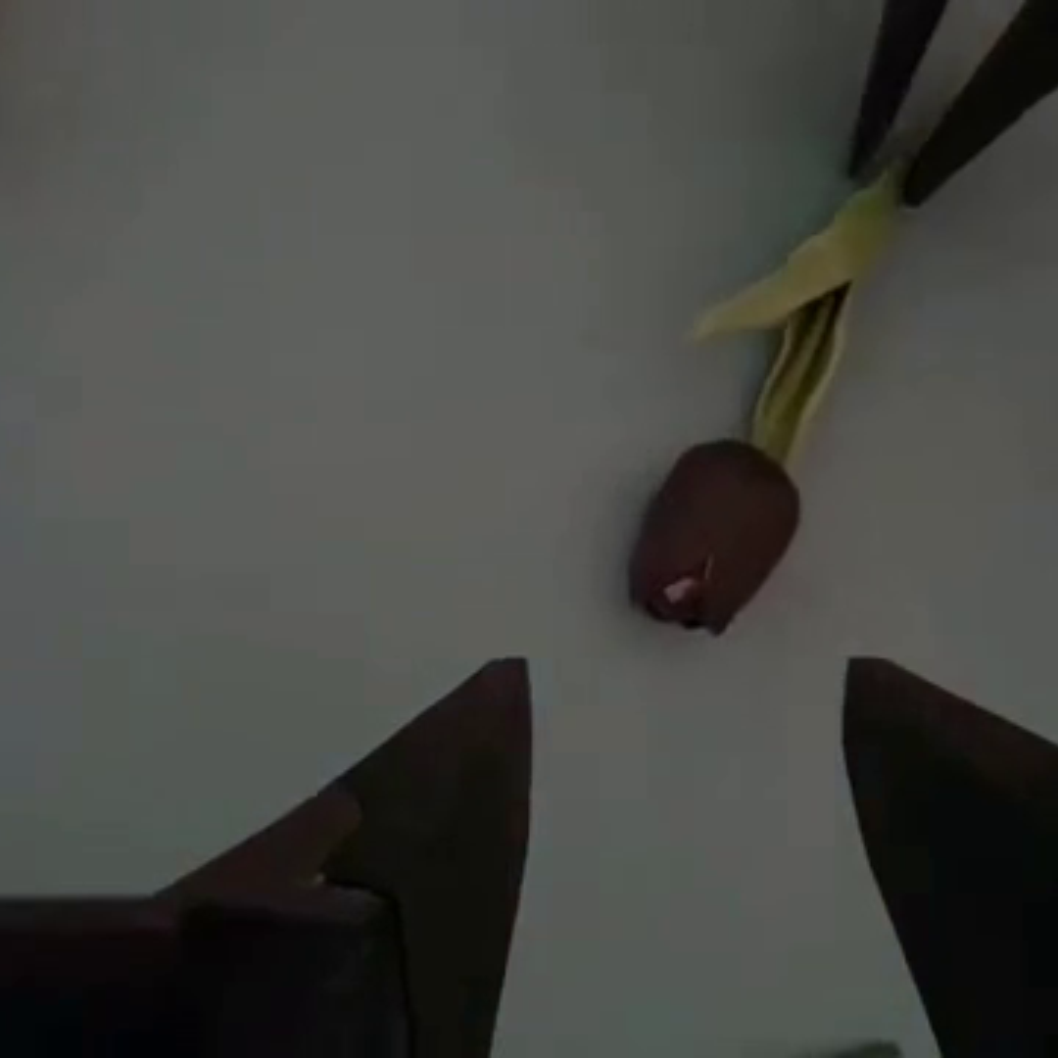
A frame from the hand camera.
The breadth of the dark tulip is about 1.3 inches.
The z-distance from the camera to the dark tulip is 9.0 inches.
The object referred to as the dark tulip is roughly 1.9 inches long.
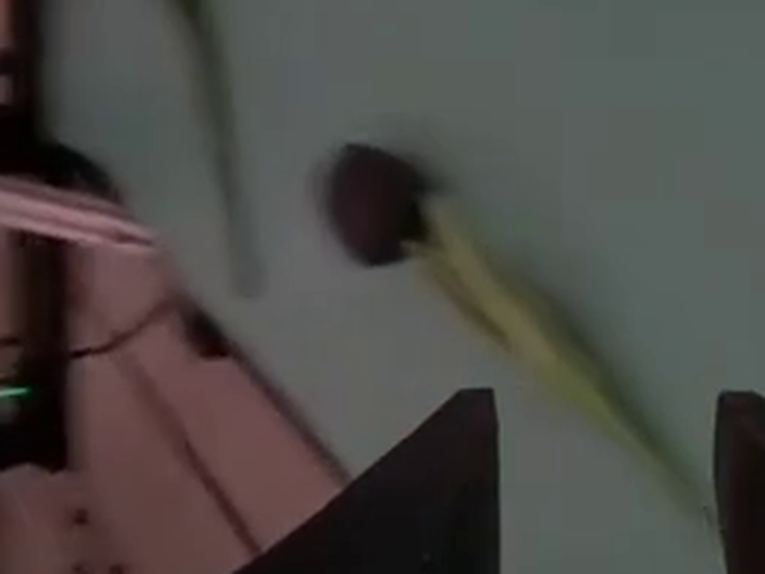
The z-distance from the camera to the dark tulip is 12.5 inches.
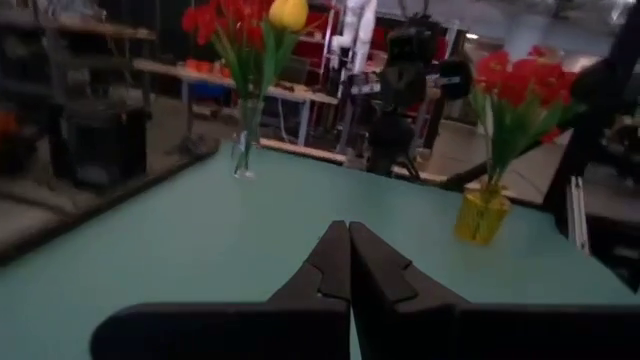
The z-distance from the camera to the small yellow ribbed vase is 19.8 inches.
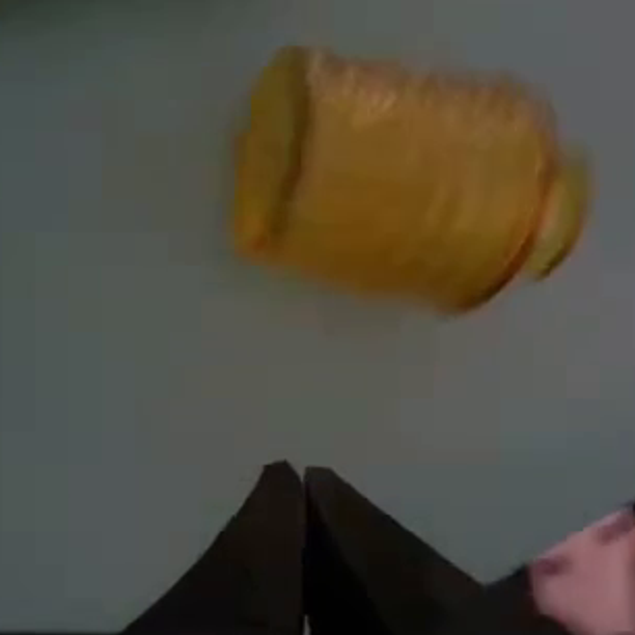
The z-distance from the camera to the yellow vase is 7.0 inches.
